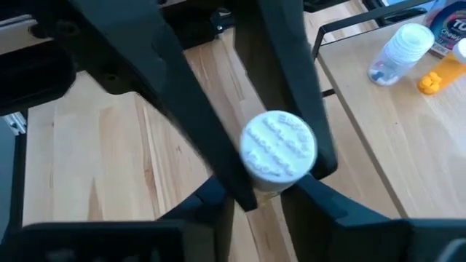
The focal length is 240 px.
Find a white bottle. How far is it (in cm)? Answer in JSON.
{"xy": [408, 44], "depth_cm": 21.5}
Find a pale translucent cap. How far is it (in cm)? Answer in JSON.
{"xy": [277, 141], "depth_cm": 6.5}
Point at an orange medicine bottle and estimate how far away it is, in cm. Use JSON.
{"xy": [448, 69], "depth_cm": 23.3}
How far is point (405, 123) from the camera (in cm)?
24.8
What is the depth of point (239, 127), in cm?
42.0
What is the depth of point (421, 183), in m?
0.226
